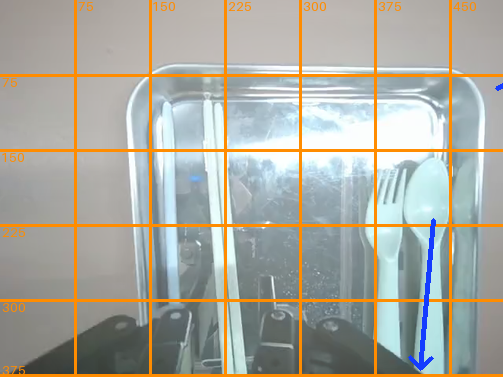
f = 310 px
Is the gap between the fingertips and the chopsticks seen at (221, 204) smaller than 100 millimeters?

Yes

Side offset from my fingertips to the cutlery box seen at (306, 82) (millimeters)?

Right: 39 millimeters

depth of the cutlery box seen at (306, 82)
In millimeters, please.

179 millimeters

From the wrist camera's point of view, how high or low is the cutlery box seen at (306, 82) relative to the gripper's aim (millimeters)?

Up: 112 millimeters

